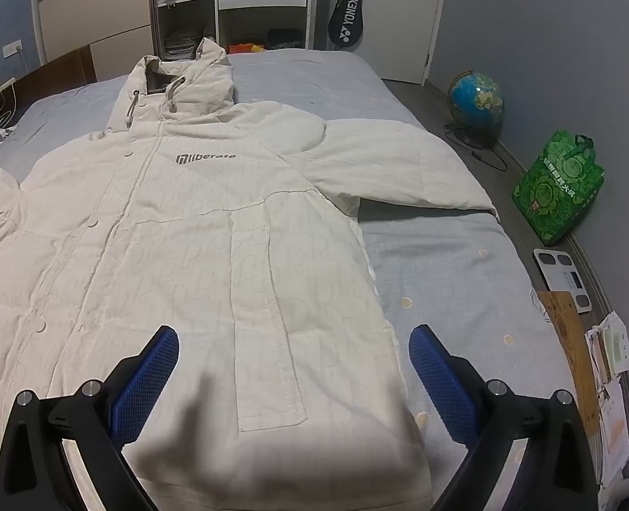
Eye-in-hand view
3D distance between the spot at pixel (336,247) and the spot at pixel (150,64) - 22.2 inches
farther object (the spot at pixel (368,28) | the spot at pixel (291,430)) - the spot at pixel (368,28)
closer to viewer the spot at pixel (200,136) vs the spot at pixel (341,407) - the spot at pixel (341,407)
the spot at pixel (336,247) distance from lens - 8.8 inches
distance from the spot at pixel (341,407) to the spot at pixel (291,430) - 1.1 inches
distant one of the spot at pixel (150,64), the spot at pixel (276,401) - the spot at pixel (150,64)
